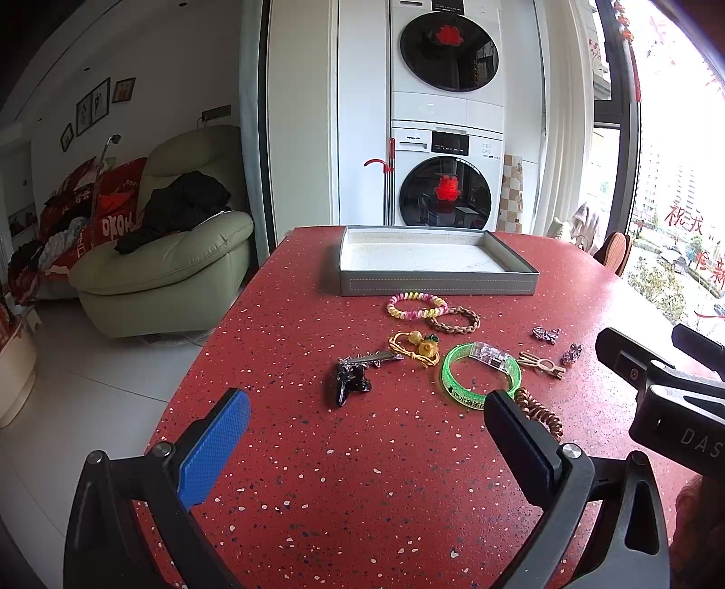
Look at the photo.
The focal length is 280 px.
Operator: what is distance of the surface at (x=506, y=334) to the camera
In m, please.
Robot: 0.292m.
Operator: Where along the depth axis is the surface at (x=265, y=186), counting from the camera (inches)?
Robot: 41.7in.
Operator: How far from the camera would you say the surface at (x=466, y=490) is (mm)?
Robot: 149mm.
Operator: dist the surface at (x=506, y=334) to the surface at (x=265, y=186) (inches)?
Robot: 43.9in.
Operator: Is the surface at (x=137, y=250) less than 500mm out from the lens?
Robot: No.
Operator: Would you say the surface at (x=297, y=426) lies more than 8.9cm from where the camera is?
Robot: Yes.
